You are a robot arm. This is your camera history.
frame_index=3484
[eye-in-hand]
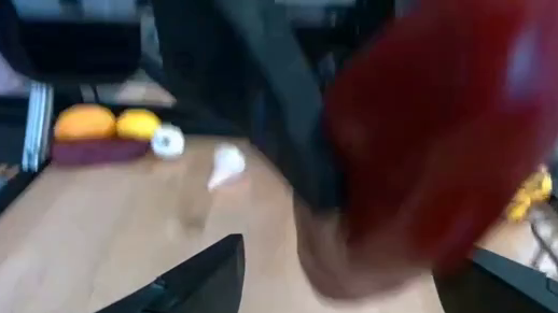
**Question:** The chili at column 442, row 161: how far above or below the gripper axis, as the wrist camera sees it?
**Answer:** up: 39 millimetres

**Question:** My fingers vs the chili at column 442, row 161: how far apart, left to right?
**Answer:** right: 15 millimetres

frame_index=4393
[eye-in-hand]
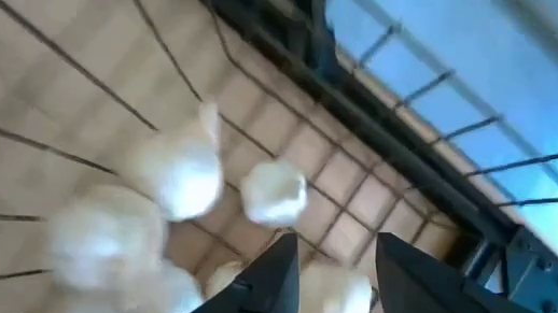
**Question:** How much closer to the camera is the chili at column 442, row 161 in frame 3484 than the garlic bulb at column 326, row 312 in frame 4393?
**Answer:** 122 millimetres

